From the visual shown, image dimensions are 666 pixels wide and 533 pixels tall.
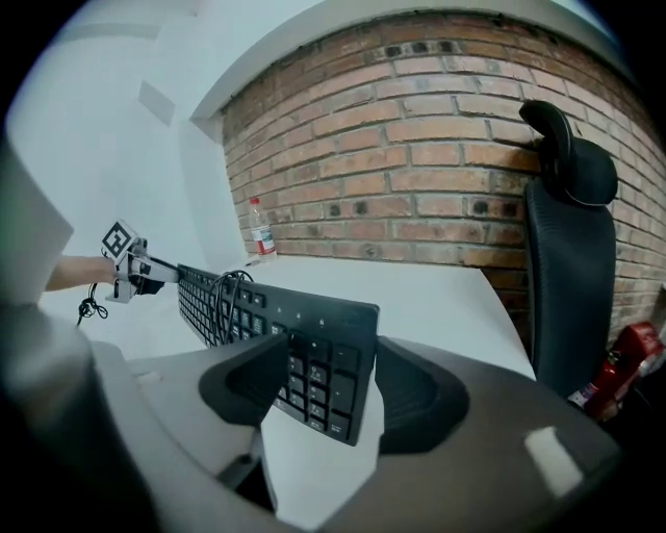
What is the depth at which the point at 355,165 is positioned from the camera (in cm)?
36.0

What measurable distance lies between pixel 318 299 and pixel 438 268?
36.7cm

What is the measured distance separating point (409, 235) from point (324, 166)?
0.963 ft

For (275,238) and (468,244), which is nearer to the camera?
(468,244)

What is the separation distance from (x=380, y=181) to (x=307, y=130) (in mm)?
260

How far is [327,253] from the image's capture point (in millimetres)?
500

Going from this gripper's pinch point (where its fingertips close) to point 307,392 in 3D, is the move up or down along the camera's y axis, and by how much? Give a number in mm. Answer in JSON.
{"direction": "down", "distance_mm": 40}

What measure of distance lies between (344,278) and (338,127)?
38.8cm

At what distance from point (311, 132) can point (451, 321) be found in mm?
539

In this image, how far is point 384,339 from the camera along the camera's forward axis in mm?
80

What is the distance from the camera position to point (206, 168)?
1.662 feet

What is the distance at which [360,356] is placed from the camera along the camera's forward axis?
0.260 ft

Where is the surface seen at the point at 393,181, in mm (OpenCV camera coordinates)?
(145, -189, 336)

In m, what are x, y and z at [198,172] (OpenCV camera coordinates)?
(-0.555, -0.369, 0.482)

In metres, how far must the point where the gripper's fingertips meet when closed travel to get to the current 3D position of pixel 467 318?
0.233

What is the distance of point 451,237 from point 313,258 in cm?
40.0

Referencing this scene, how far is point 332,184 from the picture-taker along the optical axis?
1.335 feet

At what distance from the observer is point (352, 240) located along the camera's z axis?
445mm

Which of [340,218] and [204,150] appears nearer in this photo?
[340,218]

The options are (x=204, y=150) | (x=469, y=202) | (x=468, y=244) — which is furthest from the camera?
(x=204, y=150)

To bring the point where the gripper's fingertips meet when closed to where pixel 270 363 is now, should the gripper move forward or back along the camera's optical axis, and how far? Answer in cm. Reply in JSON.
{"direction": "back", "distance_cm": 3.5}

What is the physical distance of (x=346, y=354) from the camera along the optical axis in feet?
0.271

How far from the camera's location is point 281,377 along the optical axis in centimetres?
8.1

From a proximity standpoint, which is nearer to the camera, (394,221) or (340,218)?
(394,221)

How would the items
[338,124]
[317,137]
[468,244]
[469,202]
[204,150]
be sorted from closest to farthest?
1. [469,202]
2. [468,244]
3. [338,124]
4. [317,137]
5. [204,150]

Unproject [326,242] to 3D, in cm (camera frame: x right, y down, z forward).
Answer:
(-1.9, -6.0, 48.5)

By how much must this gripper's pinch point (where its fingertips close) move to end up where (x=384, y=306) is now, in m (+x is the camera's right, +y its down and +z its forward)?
(0.096, 0.024, 0.150)
